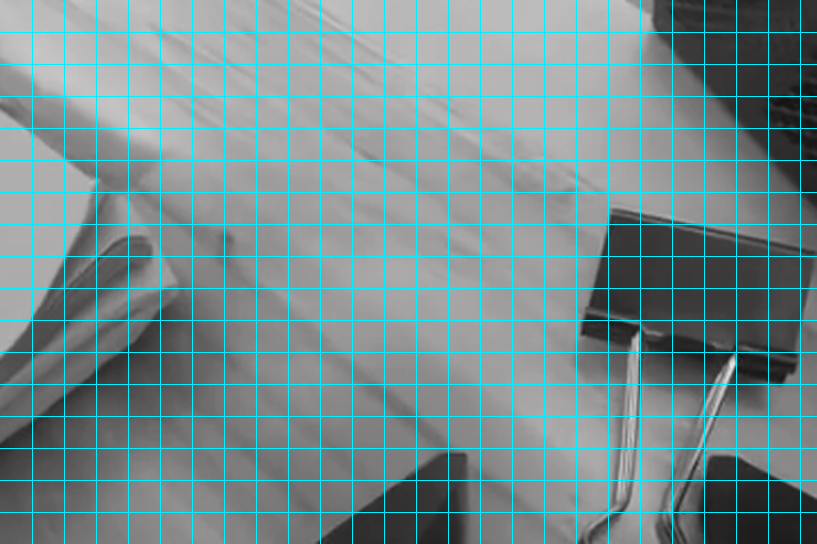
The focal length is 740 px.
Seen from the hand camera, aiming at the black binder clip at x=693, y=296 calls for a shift up.
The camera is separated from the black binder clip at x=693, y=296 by 12 centimeters.
